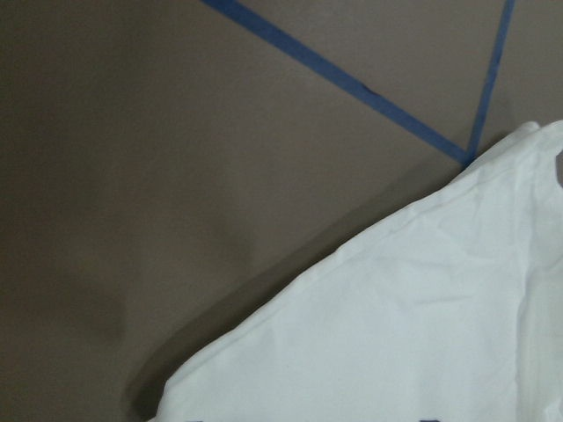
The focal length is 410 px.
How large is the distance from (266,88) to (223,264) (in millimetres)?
91

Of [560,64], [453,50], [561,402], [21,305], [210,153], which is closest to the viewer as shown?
[21,305]

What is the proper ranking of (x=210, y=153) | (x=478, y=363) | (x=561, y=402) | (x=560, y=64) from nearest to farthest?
1. (x=210, y=153)
2. (x=478, y=363)
3. (x=560, y=64)
4. (x=561, y=402)

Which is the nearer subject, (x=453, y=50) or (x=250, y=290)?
(x=250, y=290)

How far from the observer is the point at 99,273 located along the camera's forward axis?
174 millimetres

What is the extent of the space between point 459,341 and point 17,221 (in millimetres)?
270

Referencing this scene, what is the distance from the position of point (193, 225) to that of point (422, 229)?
140 mm

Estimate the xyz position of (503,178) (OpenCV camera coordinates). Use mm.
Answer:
(156, -25, 287)

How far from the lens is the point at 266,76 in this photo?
206 mm

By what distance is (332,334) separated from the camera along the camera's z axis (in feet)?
0.732

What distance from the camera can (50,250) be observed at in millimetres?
165

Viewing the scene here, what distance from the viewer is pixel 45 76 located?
6.29 inches

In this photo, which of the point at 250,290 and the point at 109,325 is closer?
the point at 109,325

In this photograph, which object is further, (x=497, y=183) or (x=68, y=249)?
(x=497, y=183)

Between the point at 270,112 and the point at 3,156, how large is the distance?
11.7cm

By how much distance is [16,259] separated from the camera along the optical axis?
6.28 inches

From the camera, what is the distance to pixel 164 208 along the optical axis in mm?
186

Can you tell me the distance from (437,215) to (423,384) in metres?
0.110

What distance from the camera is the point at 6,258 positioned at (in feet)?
0.519

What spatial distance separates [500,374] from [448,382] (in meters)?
0.057

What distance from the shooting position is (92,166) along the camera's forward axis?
0.170 metres

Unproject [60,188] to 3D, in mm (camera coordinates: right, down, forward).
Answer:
(-90, -10, 165)

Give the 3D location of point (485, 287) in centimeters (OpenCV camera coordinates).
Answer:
(14.4, 5.2, 28.9)
